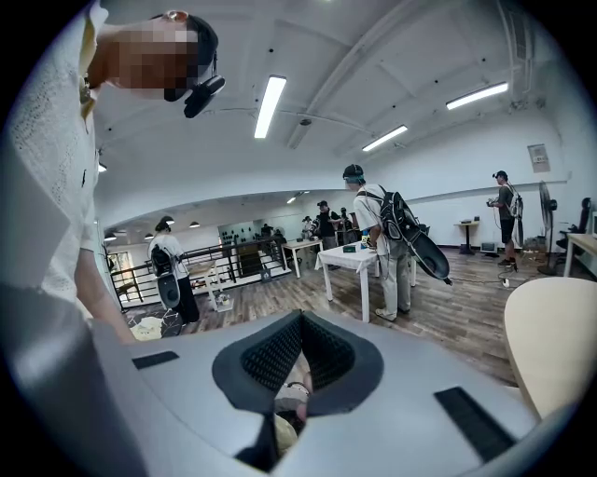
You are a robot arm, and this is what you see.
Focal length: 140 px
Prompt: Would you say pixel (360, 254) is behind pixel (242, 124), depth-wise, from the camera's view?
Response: no

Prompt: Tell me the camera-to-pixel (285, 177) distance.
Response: It's about 418 cm away.

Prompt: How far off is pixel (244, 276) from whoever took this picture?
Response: It's 434 cm away.

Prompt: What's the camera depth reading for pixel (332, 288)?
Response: Close to 272 cm.

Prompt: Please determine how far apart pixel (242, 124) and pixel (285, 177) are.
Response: I get 197 cm.

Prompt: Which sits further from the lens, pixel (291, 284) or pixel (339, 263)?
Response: That's pixel (291, 284).

